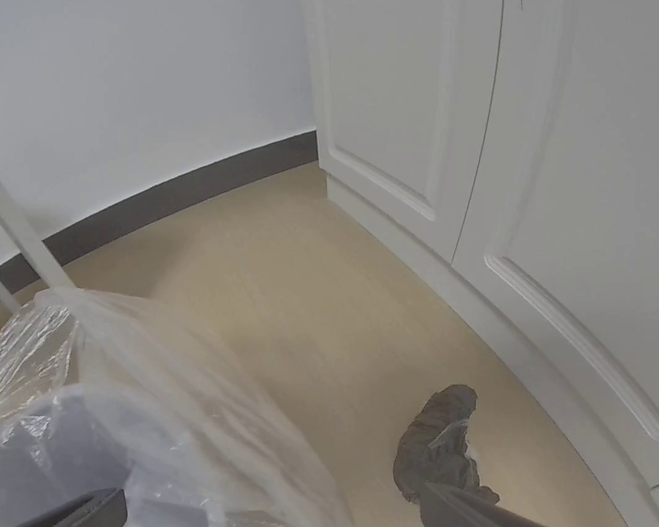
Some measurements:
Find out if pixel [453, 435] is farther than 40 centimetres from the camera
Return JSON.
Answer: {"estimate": false}
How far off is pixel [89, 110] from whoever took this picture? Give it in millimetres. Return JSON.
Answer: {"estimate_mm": 561}
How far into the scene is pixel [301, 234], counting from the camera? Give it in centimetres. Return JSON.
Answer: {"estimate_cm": 70.5}
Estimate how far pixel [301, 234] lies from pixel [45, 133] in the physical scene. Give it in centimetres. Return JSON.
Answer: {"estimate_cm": 61.4}
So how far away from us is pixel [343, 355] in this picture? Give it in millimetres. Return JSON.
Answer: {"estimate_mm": 476}
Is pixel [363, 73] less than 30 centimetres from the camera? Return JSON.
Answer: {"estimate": false}
